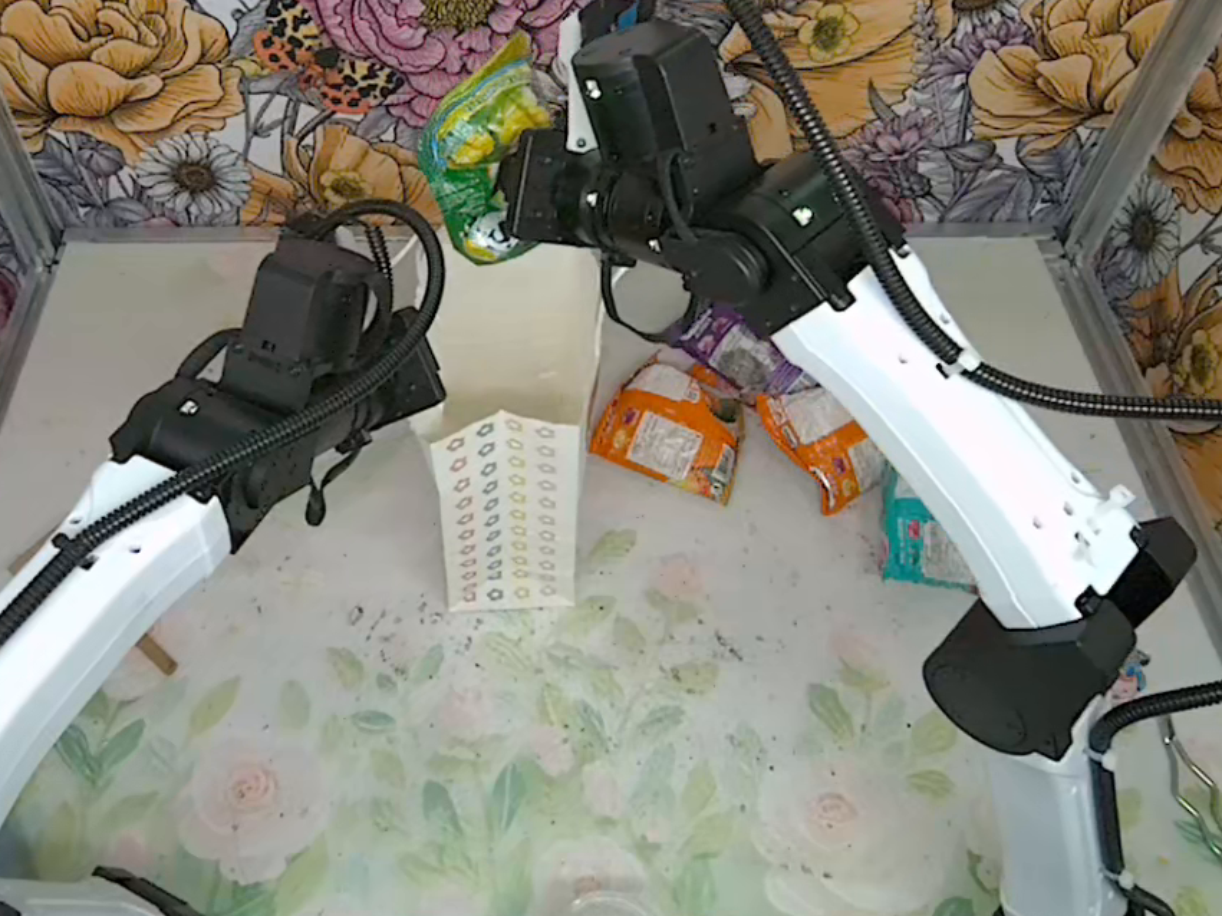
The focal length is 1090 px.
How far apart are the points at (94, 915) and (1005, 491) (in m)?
0.515
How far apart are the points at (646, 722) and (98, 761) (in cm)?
43.9
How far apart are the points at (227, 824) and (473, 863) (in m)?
0.190
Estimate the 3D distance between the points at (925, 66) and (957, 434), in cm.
73.1
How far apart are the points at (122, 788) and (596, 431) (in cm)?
49.9
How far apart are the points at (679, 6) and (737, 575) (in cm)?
54.1
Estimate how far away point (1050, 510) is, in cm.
48.8
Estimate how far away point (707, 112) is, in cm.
52.5
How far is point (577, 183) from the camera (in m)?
0.622
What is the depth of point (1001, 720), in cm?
53.5
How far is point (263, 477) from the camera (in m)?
0.543
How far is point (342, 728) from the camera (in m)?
0.880
